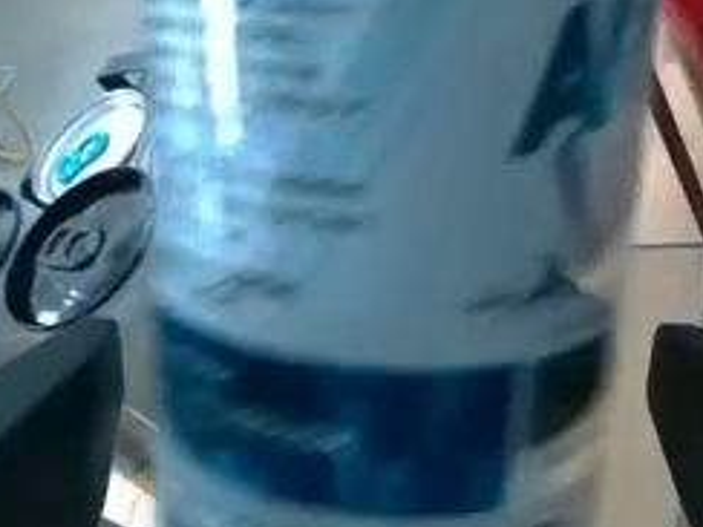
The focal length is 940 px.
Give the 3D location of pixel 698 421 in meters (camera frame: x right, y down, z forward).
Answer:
(0.035, 0.016, 0.099)

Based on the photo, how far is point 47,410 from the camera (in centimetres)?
8.2

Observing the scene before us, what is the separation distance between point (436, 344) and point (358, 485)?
0.059 ft

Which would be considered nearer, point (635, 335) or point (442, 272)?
point (442, 272)

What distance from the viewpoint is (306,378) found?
9.7 cm

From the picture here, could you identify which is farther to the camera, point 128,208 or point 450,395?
point 128,208

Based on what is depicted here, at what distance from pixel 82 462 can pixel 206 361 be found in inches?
0.69

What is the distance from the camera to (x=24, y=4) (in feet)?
10.49

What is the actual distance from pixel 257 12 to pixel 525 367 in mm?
45

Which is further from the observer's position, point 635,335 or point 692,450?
point 635,335

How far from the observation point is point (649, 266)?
0.35 m

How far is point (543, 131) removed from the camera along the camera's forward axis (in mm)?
90

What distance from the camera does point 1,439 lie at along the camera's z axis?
2.91 inches

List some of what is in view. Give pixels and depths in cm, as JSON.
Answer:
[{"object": "can", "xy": [378, 105], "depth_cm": 8.7}]

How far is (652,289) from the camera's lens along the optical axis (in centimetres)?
34.1

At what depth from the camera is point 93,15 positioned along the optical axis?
2.87m

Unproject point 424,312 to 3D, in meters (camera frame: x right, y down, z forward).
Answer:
(0.007, 0.005, 0.093)
